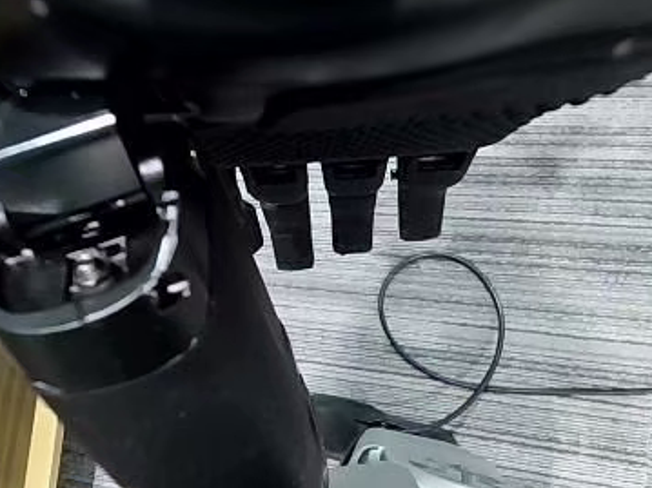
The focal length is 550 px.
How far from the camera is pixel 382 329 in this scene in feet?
1.957

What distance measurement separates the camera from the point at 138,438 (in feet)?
0.226

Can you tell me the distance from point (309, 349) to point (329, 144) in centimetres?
55.5

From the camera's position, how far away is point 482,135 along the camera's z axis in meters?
0.073

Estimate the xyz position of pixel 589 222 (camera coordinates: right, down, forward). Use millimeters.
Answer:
(262, -20, 575)

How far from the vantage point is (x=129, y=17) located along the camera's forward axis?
48 millimetres

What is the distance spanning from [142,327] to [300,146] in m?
0.030

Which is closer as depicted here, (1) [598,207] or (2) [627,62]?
(2) [627,62]

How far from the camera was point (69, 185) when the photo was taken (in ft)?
0.186

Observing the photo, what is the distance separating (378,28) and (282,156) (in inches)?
1.02

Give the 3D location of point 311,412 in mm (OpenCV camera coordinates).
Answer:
(-3, 31, 98)

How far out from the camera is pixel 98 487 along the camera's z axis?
635 mm

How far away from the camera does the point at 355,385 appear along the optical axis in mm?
592

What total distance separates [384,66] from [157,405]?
4.6 centimetres

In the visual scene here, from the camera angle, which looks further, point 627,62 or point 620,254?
point 620,254

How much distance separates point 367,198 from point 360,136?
0.187ft

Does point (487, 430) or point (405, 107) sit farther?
point (487, 430)

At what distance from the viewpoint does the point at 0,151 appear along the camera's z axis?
2.17 inches

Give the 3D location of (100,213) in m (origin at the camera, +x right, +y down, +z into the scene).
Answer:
(-0.024, -0.003, 0.059)

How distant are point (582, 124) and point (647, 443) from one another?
1.052ft

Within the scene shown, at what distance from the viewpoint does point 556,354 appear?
1.832 ft
